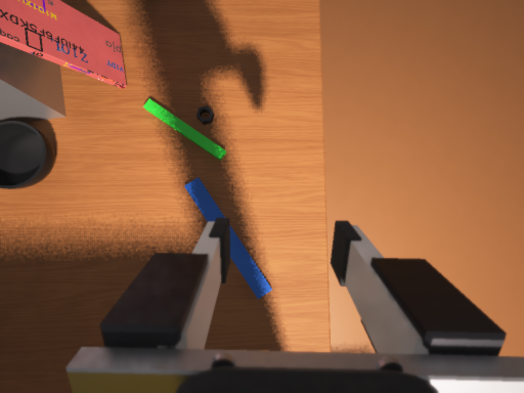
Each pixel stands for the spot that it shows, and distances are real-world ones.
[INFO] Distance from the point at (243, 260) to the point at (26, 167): 24.2 cm
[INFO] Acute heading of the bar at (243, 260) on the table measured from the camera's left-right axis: 56°
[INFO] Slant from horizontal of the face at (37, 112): 90°
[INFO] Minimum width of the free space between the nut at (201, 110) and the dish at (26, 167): 14.7 cm
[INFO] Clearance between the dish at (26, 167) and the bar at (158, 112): 9.8 cm
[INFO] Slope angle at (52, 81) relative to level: 90°
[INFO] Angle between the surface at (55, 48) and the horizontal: 59°
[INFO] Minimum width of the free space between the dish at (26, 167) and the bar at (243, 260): 13.2 cm
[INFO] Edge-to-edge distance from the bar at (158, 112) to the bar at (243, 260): 2.8 cm
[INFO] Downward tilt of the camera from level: 84°
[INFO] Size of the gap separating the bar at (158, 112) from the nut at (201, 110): 1.1 cm
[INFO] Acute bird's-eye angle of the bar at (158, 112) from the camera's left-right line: 34°
